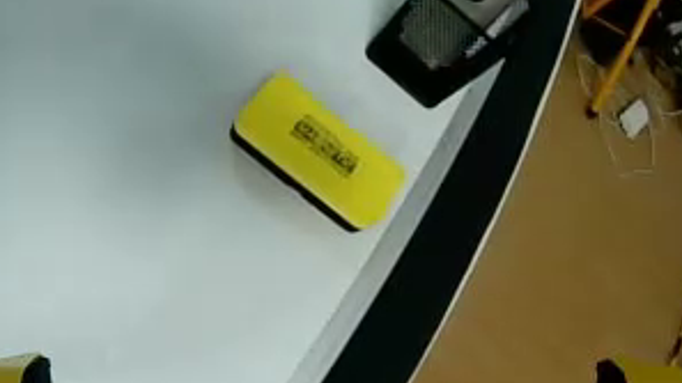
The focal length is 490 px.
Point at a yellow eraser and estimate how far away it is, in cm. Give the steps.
Position in the image: (283, 124)
Edge pixels: (250, 99), (388, 209)
Apparent size = √((388 − 250)² + (209 − 99)²) = 176 px
Real size ≈ 11.1 cm
Distance from the camera = focal length × real size / apparent size = 490 × 11.1 / 176 = 30.9 cm
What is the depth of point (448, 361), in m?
1.167
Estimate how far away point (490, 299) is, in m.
1.265
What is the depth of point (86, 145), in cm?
27.7
